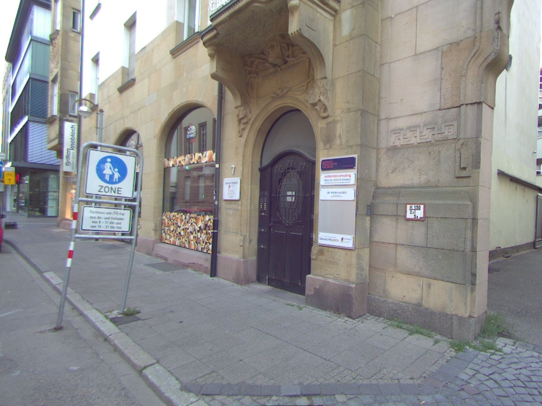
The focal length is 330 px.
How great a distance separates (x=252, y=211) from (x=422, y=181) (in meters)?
3.24

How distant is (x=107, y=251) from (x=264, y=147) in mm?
5835

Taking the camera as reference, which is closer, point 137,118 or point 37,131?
point 137,118

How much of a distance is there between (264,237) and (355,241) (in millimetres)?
2245

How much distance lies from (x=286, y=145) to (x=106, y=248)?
6.49 meters

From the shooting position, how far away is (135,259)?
853cm

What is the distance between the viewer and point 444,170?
12.4ft

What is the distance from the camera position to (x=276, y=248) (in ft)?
19.2

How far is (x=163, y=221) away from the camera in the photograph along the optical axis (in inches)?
361

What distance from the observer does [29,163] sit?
27.6 meters

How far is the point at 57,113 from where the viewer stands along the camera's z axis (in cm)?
1590

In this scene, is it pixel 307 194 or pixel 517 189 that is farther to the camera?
pixel 517 189

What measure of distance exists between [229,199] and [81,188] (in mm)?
2567

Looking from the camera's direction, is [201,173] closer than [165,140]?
Yes

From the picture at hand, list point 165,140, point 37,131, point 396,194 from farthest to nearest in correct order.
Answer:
1. point 37,131
2. point 165,140
3. point 396,194

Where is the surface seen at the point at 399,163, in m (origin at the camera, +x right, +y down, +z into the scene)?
(1.67, -0.49, 4.23)

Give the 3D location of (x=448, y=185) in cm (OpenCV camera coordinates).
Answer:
(206, -20, 374)

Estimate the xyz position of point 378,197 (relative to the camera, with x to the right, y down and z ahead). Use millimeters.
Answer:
(1436, -71, 4366)

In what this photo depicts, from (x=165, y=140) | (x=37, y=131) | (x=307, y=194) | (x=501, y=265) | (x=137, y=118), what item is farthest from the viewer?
(x=37, y=131)

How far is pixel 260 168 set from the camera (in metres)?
6.18

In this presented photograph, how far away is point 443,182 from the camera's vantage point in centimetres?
378

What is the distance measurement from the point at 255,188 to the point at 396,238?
9.73ft

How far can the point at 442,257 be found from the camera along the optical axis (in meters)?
3.66
